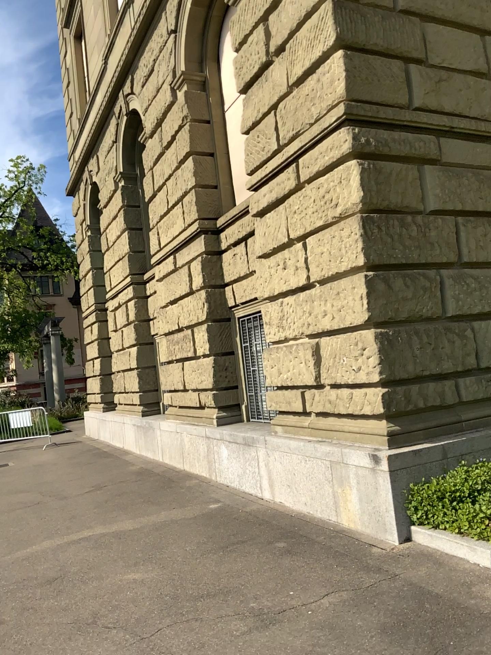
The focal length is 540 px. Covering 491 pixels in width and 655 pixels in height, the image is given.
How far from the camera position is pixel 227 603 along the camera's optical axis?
360 centimetres

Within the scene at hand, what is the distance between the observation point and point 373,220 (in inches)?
190

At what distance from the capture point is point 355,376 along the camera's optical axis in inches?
187

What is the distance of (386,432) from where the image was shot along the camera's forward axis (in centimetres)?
468

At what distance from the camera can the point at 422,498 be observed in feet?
14.2

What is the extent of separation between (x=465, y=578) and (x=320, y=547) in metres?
1.17

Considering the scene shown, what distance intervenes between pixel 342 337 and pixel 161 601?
101 inches

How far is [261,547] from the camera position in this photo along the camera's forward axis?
4.52 m

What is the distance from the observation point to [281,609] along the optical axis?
11.3ft

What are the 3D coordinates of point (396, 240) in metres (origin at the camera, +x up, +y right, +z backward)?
(0.72, 1.37, -4.88)

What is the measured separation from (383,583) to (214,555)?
1435 millimetres

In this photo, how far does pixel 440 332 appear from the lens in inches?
191

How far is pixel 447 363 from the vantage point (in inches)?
190

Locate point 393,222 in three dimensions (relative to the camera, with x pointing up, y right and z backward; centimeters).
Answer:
(88, 135, -491)

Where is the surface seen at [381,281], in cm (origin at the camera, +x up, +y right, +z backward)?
(34, 121, -480)
